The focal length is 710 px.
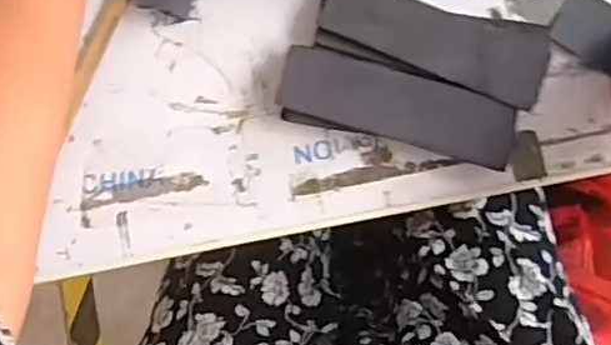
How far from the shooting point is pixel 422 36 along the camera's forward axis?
1.529 ft

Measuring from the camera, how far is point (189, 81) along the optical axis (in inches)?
18.72

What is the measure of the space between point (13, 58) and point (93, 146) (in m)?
0.162

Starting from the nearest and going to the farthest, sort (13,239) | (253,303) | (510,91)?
(13,239)
(510,91)
(253,303)

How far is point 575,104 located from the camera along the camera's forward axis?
1.583 ft

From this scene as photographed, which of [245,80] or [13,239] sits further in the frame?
[245,80]

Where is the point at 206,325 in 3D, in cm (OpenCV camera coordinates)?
(-7.4, 11.3, 53.5)

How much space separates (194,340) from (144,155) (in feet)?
0.494

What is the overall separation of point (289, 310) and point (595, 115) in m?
0.263

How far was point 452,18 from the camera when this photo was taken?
0.469 metres

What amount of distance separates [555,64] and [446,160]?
0.327 feet

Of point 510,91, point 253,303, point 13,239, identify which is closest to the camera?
point 13,239

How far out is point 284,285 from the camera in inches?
21.90

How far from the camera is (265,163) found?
0.473 m

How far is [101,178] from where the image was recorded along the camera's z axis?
1.541 ft

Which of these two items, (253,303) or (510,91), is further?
(253,303)

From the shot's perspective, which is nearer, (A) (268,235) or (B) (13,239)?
(B) (13,239)

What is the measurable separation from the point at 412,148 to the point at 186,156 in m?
0.152

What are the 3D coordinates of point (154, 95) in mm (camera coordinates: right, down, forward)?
(-103, -52, 473)

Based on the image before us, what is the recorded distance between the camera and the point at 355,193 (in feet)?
1.550

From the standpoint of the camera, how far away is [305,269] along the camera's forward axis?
57.1 cm

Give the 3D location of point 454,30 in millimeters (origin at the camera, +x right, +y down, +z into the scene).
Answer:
(98, -94, 468)

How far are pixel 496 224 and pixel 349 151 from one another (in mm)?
155
